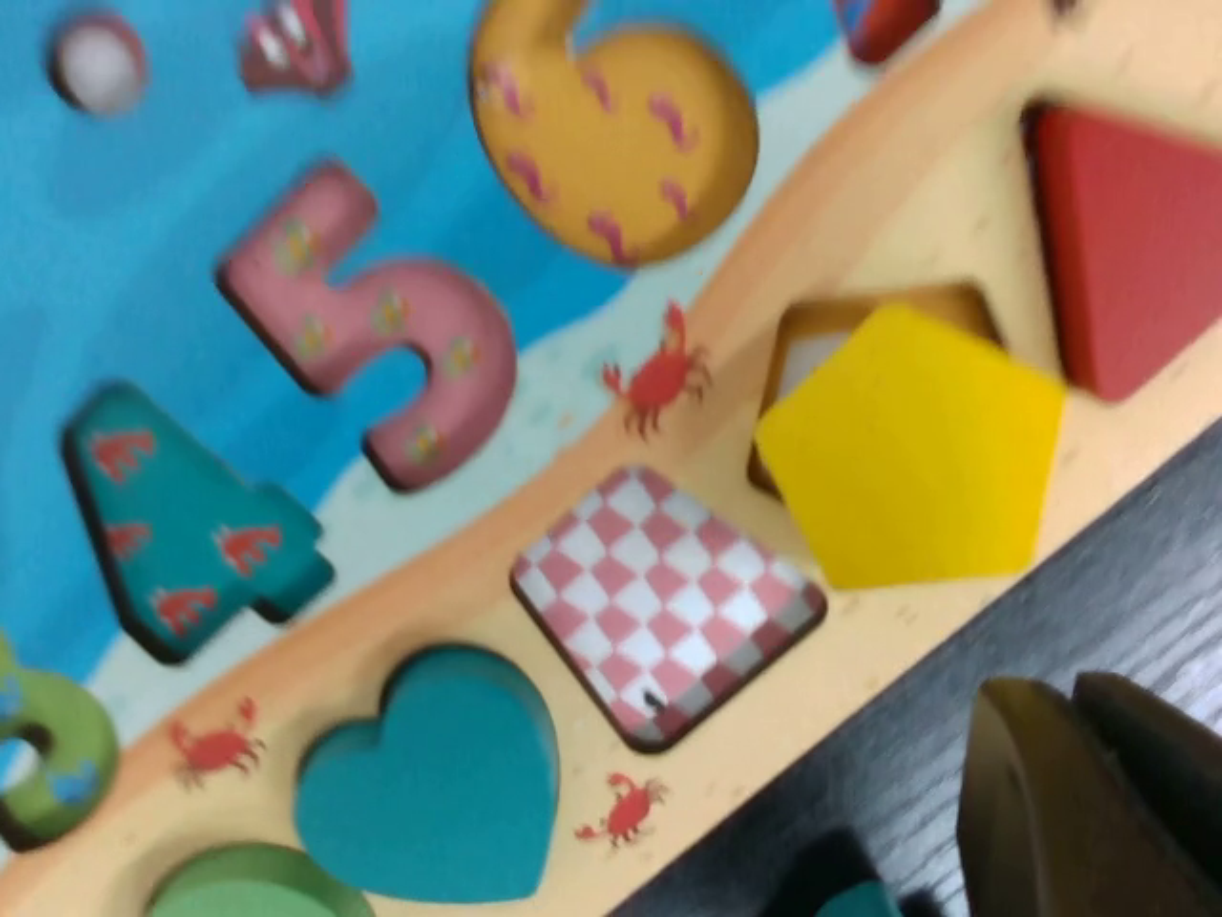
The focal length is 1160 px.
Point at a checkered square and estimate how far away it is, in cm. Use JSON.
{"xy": [659, 600], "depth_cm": 14.7}
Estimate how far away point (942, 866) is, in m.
0.157
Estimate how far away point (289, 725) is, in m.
0.150
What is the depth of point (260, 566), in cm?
14.5
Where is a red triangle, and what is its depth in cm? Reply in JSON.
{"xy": [1127, 191], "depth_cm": 12.8}
